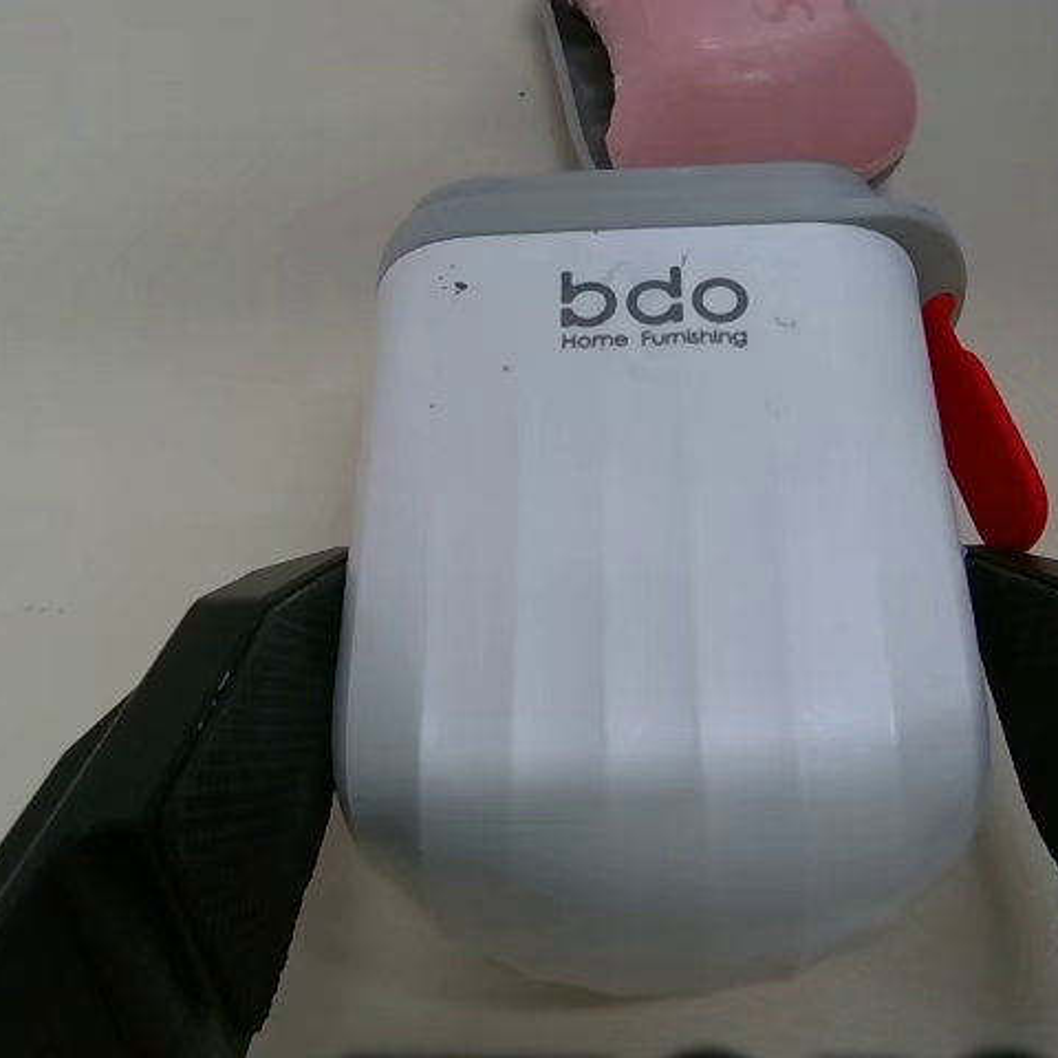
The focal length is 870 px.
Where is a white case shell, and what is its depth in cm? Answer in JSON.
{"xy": [660, 732], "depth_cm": 6.9}
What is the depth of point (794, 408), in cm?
8.4
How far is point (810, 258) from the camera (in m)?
0.091
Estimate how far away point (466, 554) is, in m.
0.078
